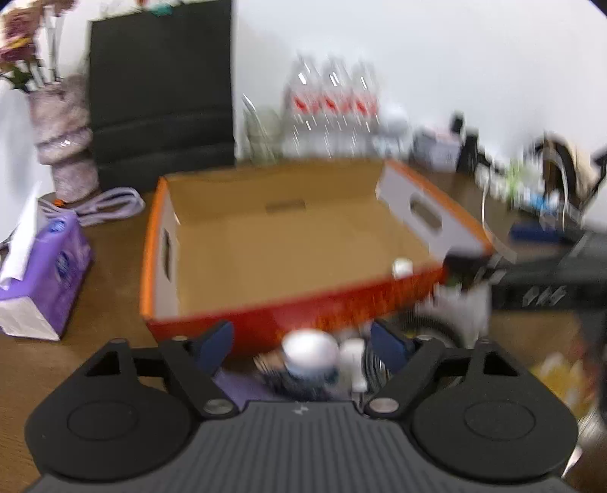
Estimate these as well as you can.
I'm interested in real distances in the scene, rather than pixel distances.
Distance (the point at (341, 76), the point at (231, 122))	248 mm
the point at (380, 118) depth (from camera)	543 mm
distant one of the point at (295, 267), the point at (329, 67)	the point at (329, 67)
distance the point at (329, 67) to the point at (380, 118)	154 mm
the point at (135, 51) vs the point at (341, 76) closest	the point at (135, 51)
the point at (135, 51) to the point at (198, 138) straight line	196 mm
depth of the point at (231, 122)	423 mm
